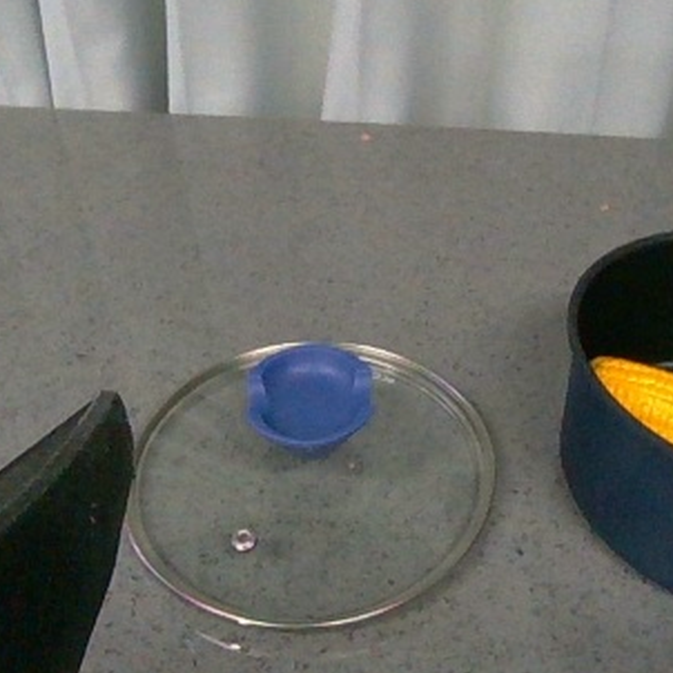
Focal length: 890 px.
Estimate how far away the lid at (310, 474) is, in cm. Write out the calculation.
Real size ~ 11.5 cm
Edges: (310, 346), (310, 627)
Apparent size = 627 - 346 = 281 px
Distance from the camera = focal length * real size / apparent size = 890 * 11.5 / 281 = 36.4 cm
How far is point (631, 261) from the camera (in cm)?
42.3
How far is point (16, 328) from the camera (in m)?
0.50
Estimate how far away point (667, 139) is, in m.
0.73
